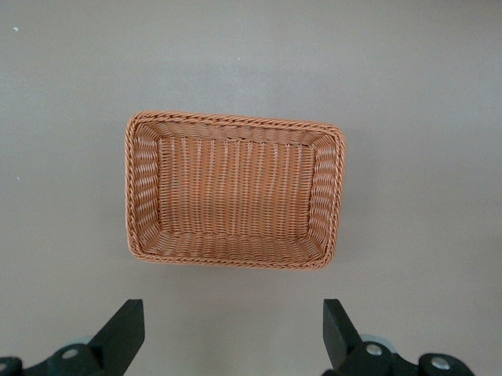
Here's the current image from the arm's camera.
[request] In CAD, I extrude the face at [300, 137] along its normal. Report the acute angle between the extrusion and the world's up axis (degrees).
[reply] 66°.
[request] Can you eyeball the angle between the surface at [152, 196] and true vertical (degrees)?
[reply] 24°.
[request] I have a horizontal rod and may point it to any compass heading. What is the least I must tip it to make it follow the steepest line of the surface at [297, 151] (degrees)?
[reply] 3°.
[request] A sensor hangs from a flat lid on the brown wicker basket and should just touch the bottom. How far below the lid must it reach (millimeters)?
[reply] 58 mm.
